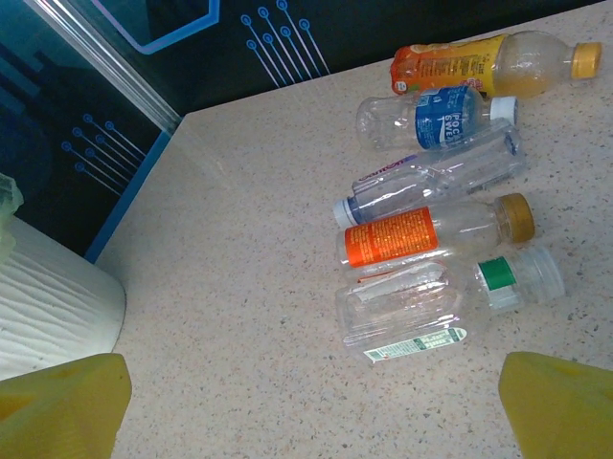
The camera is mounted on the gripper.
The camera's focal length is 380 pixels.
What's the depth to the spot at 38,65?

672 mm.

what is distance of the spot at 214,218 to the camera

563 mm.

how far is it the spot at 38,65 to the spot at 541,184

818 mm.

Length of the straight line joining the spot at 590,94 and the spot at 504,126?

116 mm.

